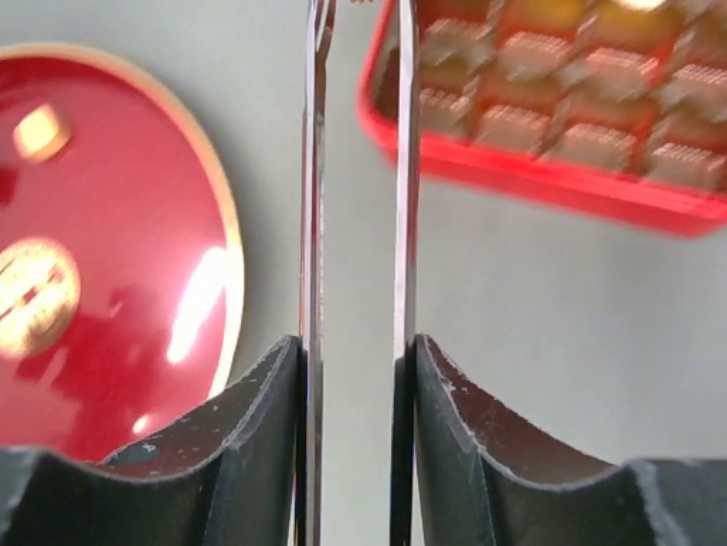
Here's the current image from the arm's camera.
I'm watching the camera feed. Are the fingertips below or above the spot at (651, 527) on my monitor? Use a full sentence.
In the image, the fingertips are above the spot at (651, 527).
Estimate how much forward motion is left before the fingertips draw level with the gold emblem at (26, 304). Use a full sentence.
In the gripper's forward direction, the gap from the tips to the gold emblem at (26, 304) measures 12.3 cm.
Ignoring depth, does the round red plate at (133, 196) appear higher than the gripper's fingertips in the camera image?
Yes.
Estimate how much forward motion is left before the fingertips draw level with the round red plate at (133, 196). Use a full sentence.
In the gripper's forward direction, the gap from the tips to the round red plate at (133, 196) measures 17.1 cm.
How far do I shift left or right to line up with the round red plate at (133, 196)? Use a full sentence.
The lateral shift required before the jaws line up with the round red plate at (133, 196) is 14.0 cm left.
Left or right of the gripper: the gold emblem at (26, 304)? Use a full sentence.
With the gripper as reference, the gold emblem at (26, 304) sits to the left.
